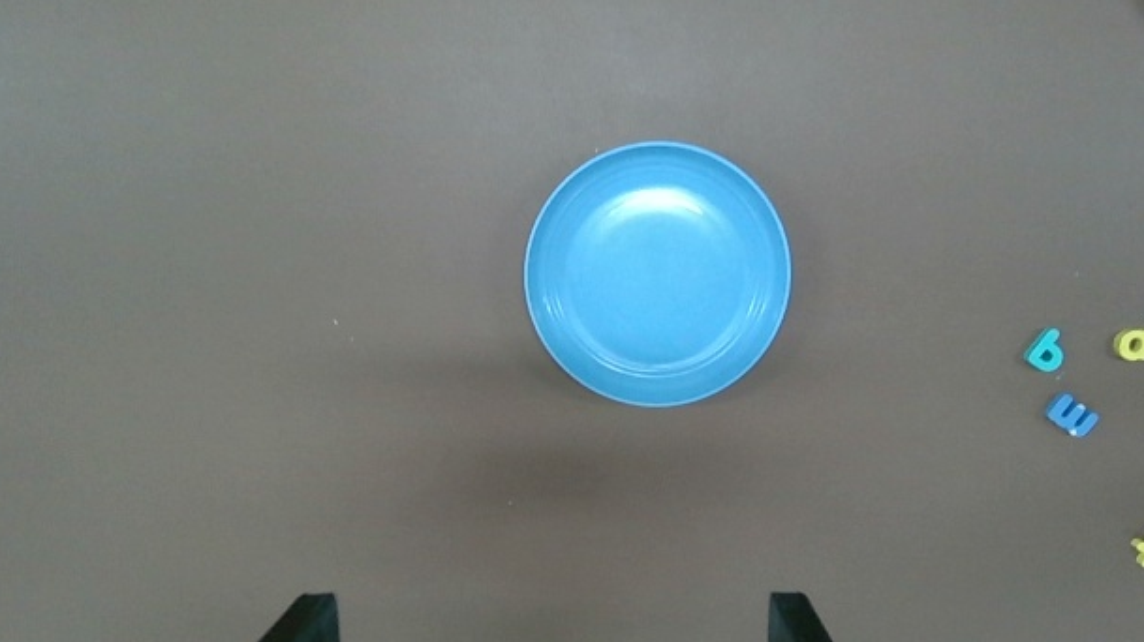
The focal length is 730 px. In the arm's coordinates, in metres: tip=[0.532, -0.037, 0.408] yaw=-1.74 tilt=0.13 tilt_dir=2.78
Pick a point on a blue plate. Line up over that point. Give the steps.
Blue plate: pixel (656, 275)
Where the gripper would land: (601, 302)
Error right in the image ≈ 0.042 m
Error up in the image ≈ 0.020 m
Image right, in the arm's axes = (cos(yaw), sin(yaw)) = (cos(-1.74), sin(-1.74)) = (-0.168, -0.986)
Image up, in the arm's axes = (-sin(yaw), cos(yaw)) = (0.986, -0.168)
Move = error right × image right + error up × image up = 0.042 × (-0.168, -0.986) + 0.020 × (0.986, -0.168) = (0.013, -0.045) m
Goal = tip + move = (0.532, -0.037) + (0.013, -0.045) = (0.545, -0.082) m
Length of the move = √(0.013² + (-0.045)²) = 0.047 m
Lined up before moving (within 0.02 m)? 0.047 ≥ 0.02, so no
